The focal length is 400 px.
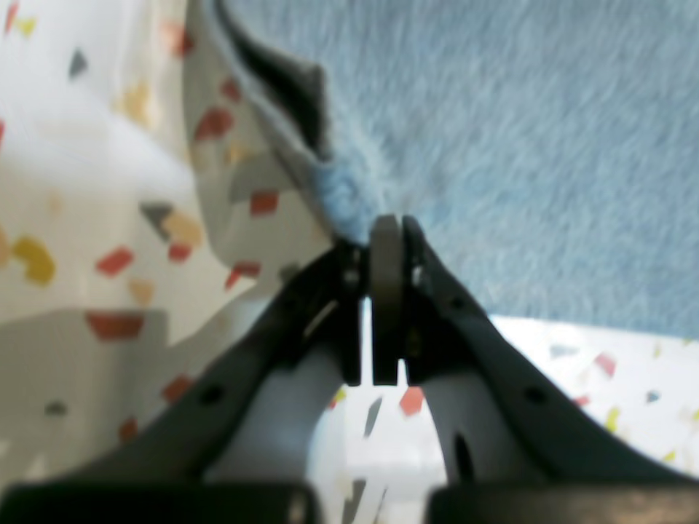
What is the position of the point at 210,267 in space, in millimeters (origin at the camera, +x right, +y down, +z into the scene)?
(-42, 2, 124)

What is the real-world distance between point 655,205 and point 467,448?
5.72 inches

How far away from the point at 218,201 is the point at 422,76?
0.262 feet

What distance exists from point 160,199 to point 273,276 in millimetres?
39

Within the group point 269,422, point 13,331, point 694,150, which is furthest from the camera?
point 694,150

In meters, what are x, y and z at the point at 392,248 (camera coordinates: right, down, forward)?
(0.011, -0.003, 0.100)

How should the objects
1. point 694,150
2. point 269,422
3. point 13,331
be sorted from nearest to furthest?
1. point 269,422
2. point 13,331
3. point 694,150

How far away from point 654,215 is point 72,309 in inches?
8.40

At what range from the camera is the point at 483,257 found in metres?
0.146

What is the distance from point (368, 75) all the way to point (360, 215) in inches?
1.94

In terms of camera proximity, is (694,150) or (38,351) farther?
(694,150)

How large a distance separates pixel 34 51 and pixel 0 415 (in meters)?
0.099

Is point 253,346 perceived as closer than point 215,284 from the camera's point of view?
Yes

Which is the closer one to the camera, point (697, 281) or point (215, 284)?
point (215, 284)

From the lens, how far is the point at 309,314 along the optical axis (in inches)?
3.38

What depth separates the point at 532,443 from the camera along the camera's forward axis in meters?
0.054

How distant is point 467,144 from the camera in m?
0.140

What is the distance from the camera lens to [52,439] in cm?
11.7

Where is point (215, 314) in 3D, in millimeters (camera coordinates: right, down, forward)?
(-41, 16, 125)

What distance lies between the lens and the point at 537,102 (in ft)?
0.471

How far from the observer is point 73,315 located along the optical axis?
0.383 ft

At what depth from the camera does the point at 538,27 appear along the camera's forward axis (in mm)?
141

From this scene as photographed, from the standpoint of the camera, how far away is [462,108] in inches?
5.46
